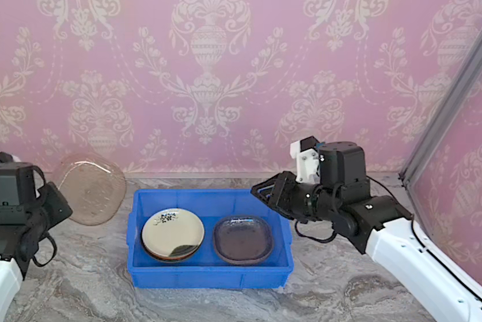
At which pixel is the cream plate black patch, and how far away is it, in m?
(172, 233), 1.064 m
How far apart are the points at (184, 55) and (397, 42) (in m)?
0.477
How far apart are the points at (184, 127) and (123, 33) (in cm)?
29.7
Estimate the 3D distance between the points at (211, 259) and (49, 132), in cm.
55.3
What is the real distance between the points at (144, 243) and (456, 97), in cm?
82.8
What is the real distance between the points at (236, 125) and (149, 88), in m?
0.252
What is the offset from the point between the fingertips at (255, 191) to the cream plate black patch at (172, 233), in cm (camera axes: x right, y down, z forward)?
-16.7, 9.0, 23.1
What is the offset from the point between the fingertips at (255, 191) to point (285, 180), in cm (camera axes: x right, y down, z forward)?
3.1, -1.2, -10.7
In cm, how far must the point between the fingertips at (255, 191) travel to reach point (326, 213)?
17.6
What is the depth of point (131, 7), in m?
0.898
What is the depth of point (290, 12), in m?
0.908
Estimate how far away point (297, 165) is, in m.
0.757
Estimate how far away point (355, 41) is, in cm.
95.5
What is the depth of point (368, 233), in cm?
58.4
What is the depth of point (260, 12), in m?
0.910
